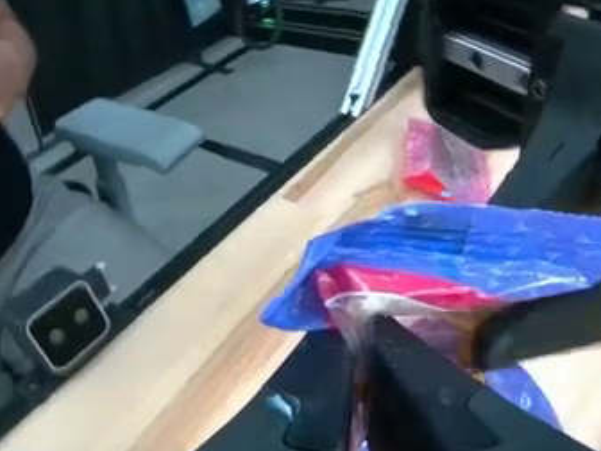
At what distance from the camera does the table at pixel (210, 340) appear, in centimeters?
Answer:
35.5
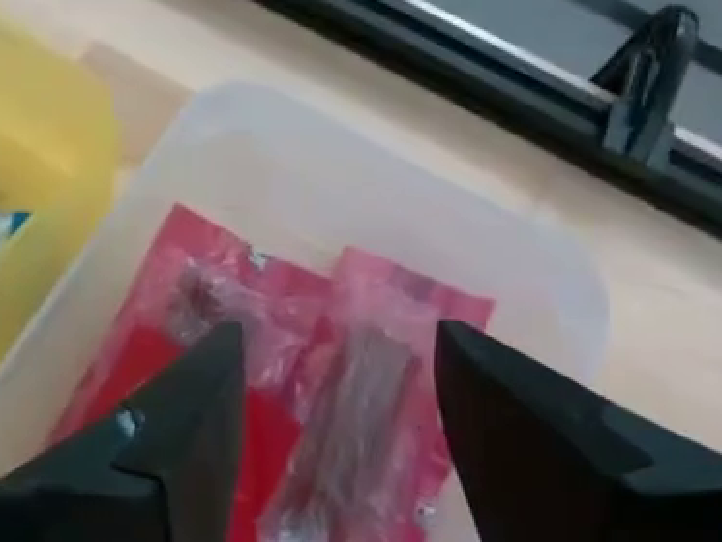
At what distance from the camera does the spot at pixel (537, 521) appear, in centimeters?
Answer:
7.8
